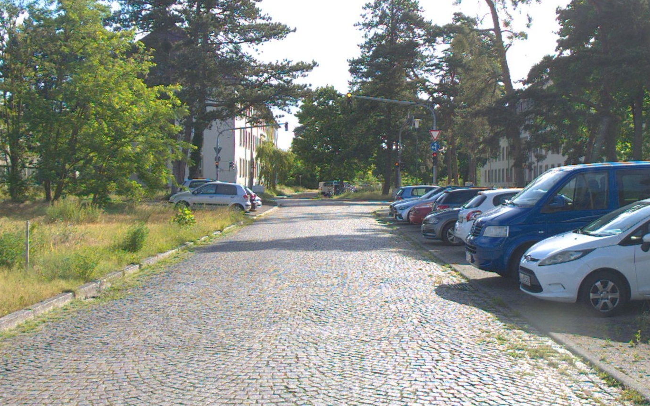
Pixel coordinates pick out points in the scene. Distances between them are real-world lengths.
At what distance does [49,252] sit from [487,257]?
711 cm

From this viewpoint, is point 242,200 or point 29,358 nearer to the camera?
point 29,358

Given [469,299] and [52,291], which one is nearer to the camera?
[52,291]

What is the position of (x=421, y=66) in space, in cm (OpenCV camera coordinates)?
(950, -1278, 7463)

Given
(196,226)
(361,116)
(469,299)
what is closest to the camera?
(469,299)

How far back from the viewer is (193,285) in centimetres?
1185

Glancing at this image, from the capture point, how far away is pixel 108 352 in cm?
716

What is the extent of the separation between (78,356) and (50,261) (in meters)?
5.74

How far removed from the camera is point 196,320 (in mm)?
8824

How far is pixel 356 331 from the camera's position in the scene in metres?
8.27

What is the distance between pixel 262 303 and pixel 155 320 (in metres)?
1.55

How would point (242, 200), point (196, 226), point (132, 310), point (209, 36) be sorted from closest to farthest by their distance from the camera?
point (132, 310) → point (196, 226) → point (242, 200) → point (209, 36)

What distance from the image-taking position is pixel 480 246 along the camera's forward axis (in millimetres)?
12446

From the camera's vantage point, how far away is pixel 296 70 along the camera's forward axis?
55428 millimetres

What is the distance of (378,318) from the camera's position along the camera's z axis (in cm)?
893

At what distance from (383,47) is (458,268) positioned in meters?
64.9

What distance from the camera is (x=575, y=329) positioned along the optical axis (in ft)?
28.6

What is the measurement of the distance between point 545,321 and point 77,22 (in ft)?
89.9

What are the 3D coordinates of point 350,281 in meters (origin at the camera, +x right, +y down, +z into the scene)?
(0.41, 1.19, 12.25)

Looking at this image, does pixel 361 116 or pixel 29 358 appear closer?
pixel 29 358

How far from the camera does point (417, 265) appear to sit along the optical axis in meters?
15.0

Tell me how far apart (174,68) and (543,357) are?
47.2 m

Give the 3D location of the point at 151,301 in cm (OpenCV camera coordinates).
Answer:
(-229, 124, 1021)
